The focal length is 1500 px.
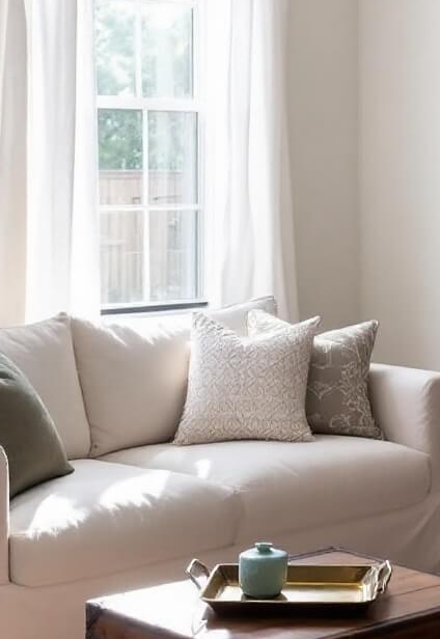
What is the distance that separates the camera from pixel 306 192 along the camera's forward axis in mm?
6527

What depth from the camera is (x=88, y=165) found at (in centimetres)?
558

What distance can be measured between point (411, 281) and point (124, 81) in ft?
5.06

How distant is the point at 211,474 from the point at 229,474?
0.19 ft

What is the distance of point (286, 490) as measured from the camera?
173 inches

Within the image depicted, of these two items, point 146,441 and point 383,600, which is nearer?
point 383,600

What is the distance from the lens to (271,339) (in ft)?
16.1

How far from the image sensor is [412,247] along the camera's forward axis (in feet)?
21.3

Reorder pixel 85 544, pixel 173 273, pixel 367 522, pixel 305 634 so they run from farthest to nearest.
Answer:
pixel 173 273 → pixel 367 522 → pixel 85 544 → pixel 305 634

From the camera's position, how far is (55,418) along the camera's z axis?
465 centimetres

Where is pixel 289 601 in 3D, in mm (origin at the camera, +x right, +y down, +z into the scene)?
(147, 598, 3196)

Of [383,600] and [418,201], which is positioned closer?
[383,600]

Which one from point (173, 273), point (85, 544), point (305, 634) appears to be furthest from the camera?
point (173, 273)

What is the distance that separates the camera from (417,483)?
478 cm

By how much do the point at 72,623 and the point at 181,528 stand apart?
0.40 meters

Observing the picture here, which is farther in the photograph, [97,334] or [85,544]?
[97,334]

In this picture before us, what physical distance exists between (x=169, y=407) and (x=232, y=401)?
0.78ft

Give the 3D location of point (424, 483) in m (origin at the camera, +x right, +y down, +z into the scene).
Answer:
(0.66, 0.53, 4.81)

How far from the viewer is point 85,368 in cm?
484

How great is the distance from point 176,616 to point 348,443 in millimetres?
1650

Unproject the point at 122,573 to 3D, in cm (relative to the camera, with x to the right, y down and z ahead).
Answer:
(-26, 68, 406)

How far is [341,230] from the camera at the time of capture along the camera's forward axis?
6693mm

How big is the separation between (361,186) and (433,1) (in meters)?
0.90
